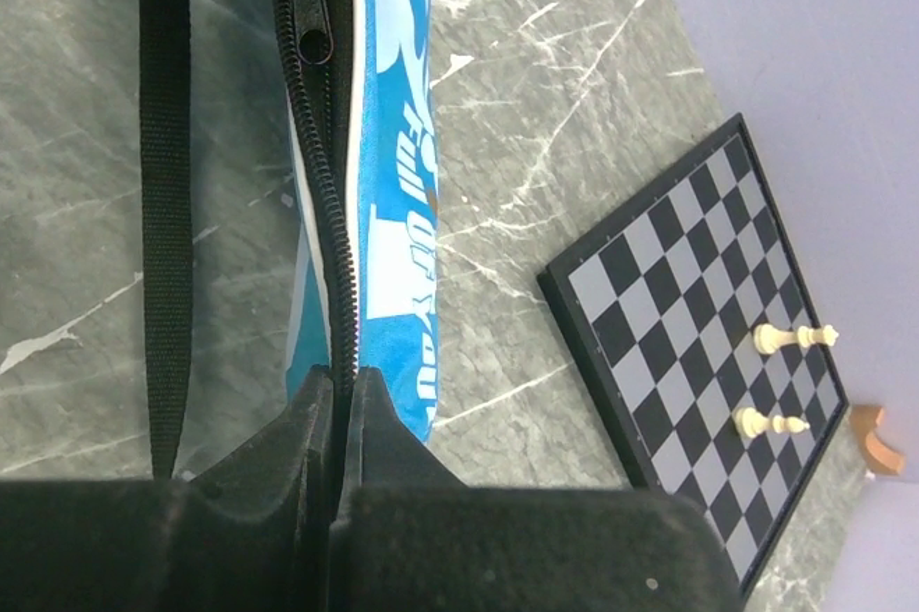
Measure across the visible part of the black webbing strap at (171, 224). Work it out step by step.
Real span ≈ 2.1 cm
Edges: (142, 225), (191, 224)
Span in pixels = √((191 − 142)² + (225 − 224)²) = 49 px
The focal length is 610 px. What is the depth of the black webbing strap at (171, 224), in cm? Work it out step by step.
Depth = focal length × real span ÷ span in pixels = 610 × 2.1 ÷ 49 = 26.1 cm
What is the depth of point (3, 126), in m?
0.25
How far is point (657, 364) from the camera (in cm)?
43.3
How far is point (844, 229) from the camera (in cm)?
55.9
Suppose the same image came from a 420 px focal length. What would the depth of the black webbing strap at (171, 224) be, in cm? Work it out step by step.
Depth = focal length × real span ÷ span in pixels = 420 × 2.1 ÷ 49 = 18.0 cm
